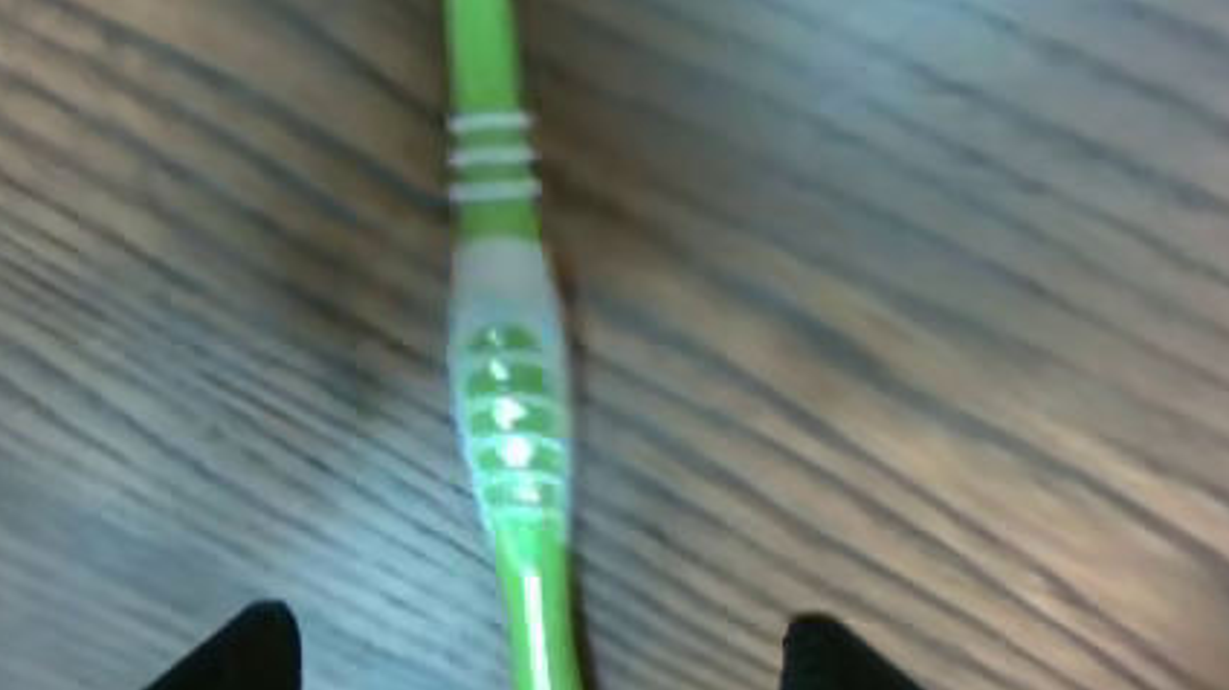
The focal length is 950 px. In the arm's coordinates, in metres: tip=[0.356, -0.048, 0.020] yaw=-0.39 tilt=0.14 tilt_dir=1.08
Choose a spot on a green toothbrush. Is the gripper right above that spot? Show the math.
Green toothbrush: at (494, 401)
Spot straight below the gripper: (533, 531)
Error right in the image ~ -0.004 m
Error up in the image ~ 0.019 m
Image right, in the arm's axes = (cos(yaw), sin(yaw)) = (cos(-0.39), sin(-0.39)) = (0.925, -0.380)
Image up, in the arm's axes = (-sin(yaw), cos(yaw)) = (0.380, 0.925)
Move = error right * image right + error up * image up = -0.004 * (0.925, -0.380) + 0.019 * (0.380, 0.925) = (0.004, 0.019) m
New position = tip + move = (0.356, -0.048) + (0.004, 0.019) = (0.360, -0.029) m
Distance to move = sqrt(0.004**2 + 0.019**2) = 0.019 m
Lined up (within 0.02 m)? 0.019 < 0.02, so yes
